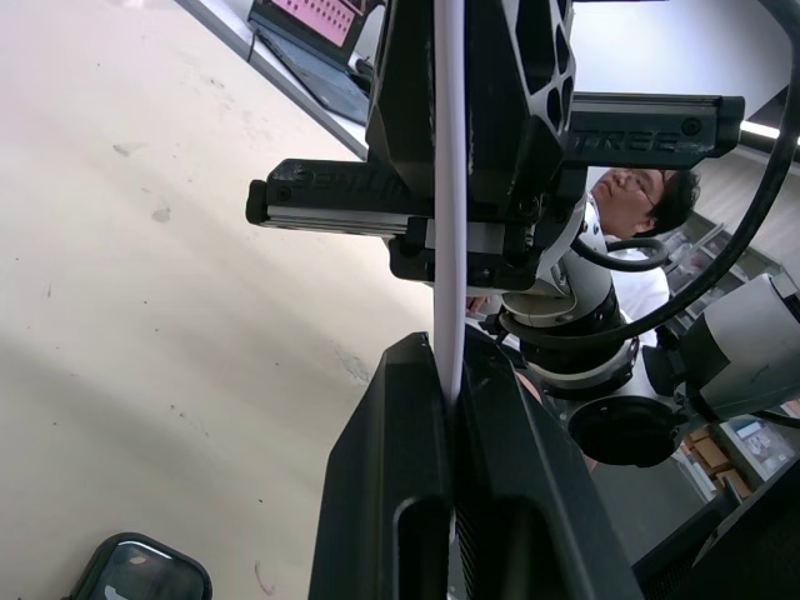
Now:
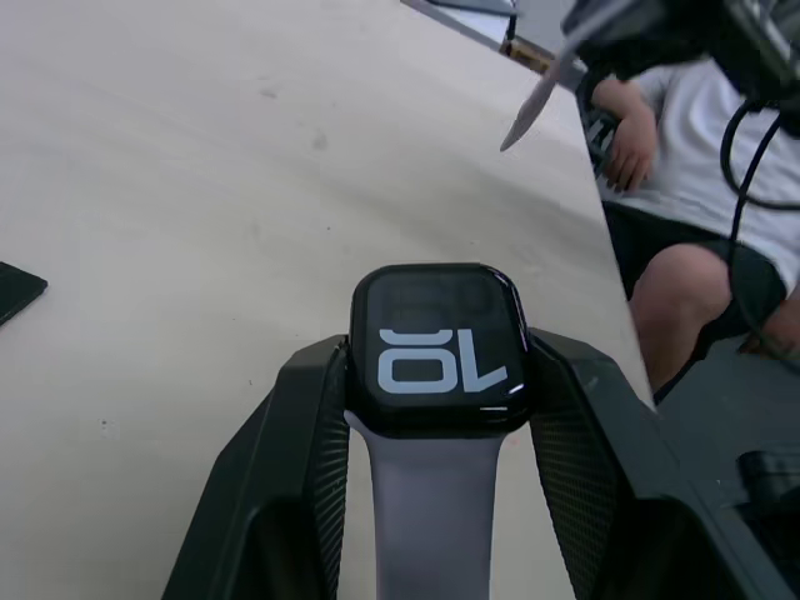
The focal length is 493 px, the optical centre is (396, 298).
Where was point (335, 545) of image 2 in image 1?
on the gripper
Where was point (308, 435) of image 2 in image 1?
on the gripper
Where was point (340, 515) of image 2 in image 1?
on the gripper
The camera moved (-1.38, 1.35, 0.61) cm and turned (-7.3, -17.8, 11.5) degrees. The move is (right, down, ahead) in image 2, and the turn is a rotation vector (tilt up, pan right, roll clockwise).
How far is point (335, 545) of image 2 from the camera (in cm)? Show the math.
Match in image 1: it moves with the camera, so can't triangulate
Depth by eye ≈ 7.2 cm
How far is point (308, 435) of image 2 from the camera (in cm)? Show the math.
Match in image 1: it moves with the camera, so can't triangulate
Depth by eye ≈ 6.5 cm
